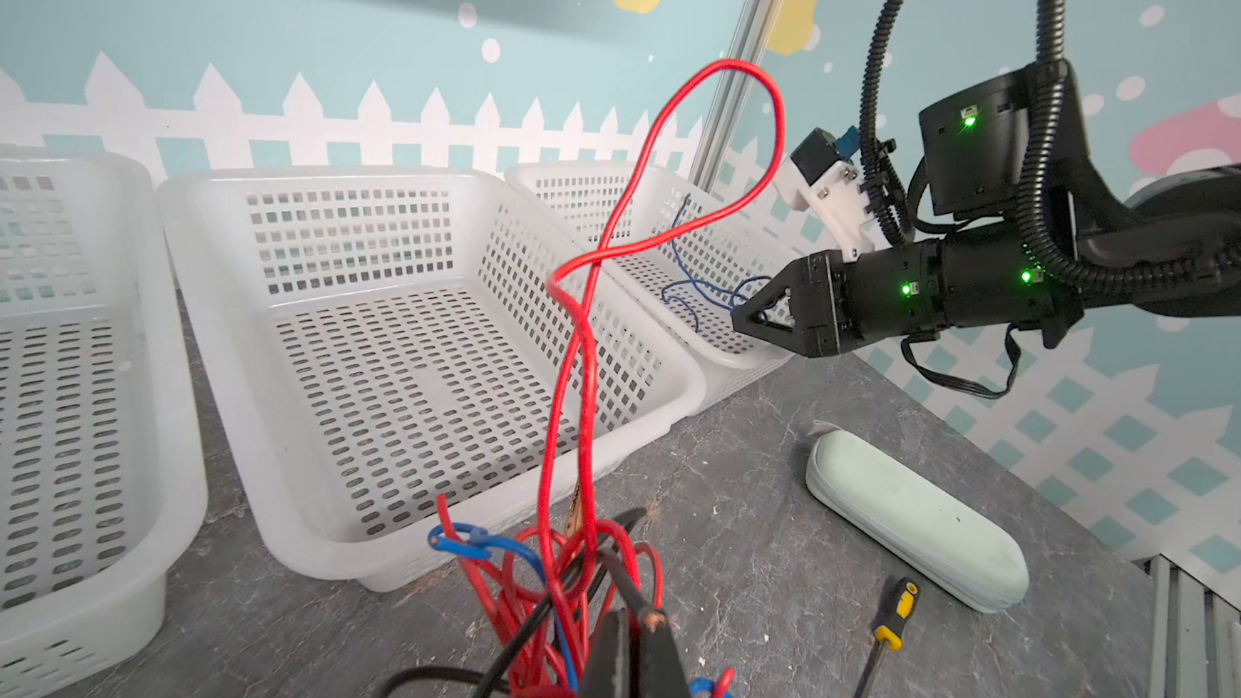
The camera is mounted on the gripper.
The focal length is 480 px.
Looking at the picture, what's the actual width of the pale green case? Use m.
0.068
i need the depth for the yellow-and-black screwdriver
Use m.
0.364
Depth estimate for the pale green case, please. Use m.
0.395
